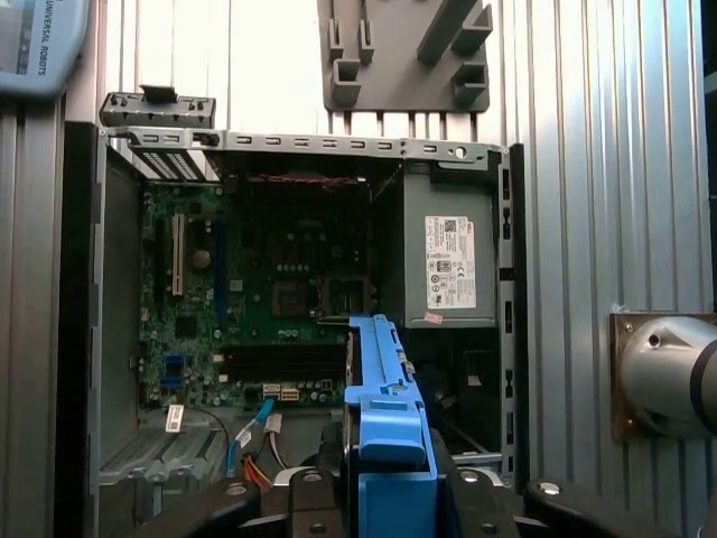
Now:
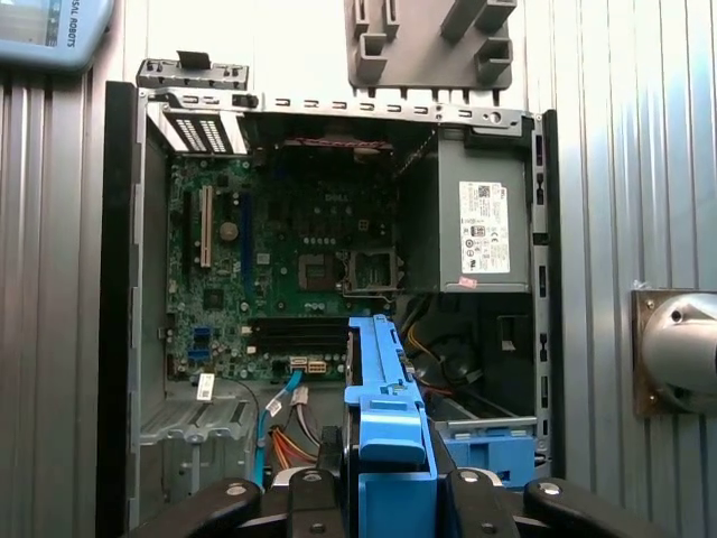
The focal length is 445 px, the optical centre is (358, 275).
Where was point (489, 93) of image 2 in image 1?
[466, 116]
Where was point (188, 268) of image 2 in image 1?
[161, 296]
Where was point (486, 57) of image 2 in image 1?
[462, 81]
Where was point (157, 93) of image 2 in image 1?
[117, 132]
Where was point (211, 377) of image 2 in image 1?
[180, 408]
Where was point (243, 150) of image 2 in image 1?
[215, 178]
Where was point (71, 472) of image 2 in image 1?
[42, 501]
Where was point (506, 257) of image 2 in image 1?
[473, 292]
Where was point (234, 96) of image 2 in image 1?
[195, 135]
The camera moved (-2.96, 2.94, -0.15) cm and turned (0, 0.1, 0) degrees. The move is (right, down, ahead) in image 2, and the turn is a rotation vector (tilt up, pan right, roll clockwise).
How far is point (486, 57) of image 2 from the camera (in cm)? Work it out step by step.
Same point in image 1: (462, 81)
Lens distortion: small
With the camera's turn undone = (462, 81) rotated by (0, -0.1, 0) degrees = (461, 81)
Parallax in x = 461 - 486 = -25 px
Pixels from centre = 461 - 358 = 103 px
Depth = (focal length * move right - pixels from centre * move ahead) / parallax = (445 * (-2.96) - 103 * (-0.15)) / (-25) = (-1317.2 - (-15.45)) / (-25) = -1301.75 / (-25) = 52.1 cm
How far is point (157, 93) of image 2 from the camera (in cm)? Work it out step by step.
Same point in image 1: (117, 132)
Lens distortion: small
With the camera's turn undone = (117, 132) rotated by (0, -0.1, 0) degrees = (116, 132)
Parallax in x = 116 - 157 = -41 px
Pixels from centre = 116 - 358 = -242 px
Depth = (focal length * move right - pixels from centre * move ahead) / parallax = (445 * (-2.96) - (-242) * (-0.15)) / (-41) = (-1317.2 - 36.3) / (-41) = -1353.5 / (-41) = 33.0 cm
